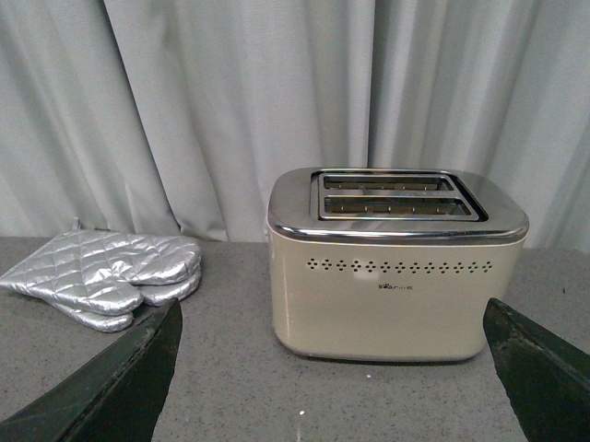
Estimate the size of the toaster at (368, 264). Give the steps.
Actual size ≈ 22.8 cm
Edges: (270, 263), (514, 267)
Size in pixels = √((514 - 270)² + (267 - 263)²) = 244 px
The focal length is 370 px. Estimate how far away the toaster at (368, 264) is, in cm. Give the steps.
Depth = focal length · actual size / size in pixels = 370 · 22.8 / 244 = 34.6 cm
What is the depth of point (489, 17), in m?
0.458
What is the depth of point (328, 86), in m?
0.509
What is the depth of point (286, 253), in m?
0.338
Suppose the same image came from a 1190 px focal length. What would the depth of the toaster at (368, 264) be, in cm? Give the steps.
Depth = focal length · actual size / size in pixels = 1190 · 22.8 / 244 = 111.2 cm
